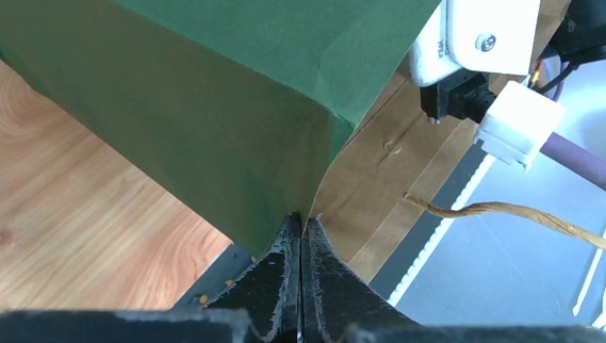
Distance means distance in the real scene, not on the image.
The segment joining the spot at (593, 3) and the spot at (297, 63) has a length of 0.428 m.
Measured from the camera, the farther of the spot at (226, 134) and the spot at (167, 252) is the spot at (167, 252).
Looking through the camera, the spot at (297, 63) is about 0.104 m away.
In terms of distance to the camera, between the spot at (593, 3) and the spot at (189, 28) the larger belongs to the spot at (593, 3).
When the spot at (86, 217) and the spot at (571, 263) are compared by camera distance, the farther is the spot at (571, 263).
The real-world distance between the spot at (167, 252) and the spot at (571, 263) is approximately 0.522 m.
